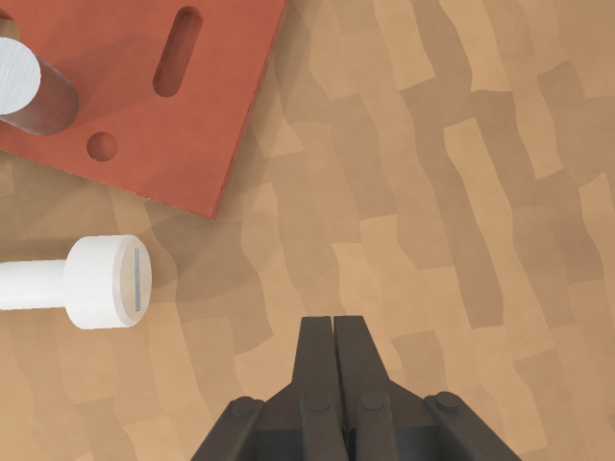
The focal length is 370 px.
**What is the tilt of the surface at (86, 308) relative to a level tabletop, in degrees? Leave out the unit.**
28

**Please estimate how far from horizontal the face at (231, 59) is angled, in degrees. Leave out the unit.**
0

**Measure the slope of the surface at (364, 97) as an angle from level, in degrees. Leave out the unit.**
0

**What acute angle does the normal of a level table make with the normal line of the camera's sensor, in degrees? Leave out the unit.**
5

